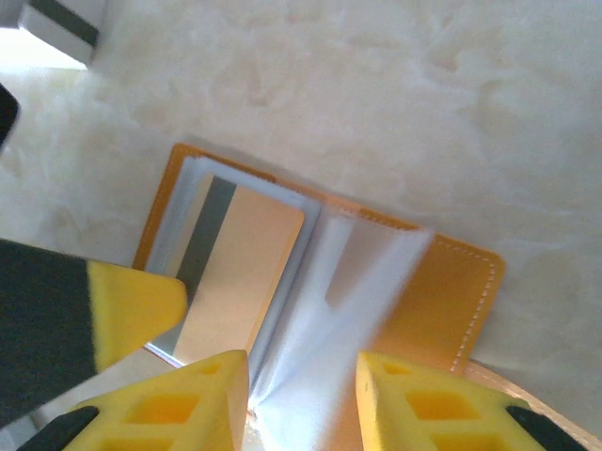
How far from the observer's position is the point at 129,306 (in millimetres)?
124

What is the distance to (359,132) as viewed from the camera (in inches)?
6.45

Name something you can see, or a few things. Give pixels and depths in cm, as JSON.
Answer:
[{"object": "gold card", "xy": [240, 272], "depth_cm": 16.6}, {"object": "orange cover", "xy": [442, 291], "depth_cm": 14.2}]

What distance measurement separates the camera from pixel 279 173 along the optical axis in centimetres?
17.5

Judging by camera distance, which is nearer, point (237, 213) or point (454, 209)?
point (454, 209)

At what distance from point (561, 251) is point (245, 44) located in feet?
0.560

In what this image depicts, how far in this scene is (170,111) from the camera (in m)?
0.203

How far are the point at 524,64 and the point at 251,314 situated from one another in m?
0.150

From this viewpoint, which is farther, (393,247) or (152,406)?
(393,247)

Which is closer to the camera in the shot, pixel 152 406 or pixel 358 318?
pixel 152 406

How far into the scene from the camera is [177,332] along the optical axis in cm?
17.4

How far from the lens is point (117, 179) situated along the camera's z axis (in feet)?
0.695

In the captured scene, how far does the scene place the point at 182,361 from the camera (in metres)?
0.173

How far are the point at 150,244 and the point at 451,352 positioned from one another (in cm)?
15.2

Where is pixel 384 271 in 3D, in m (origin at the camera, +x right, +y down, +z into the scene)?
(0.034, 0.017, 0.153)

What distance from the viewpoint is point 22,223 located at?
0.778 ft

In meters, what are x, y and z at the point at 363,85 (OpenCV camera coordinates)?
(0.028, -0.064, 0.165)
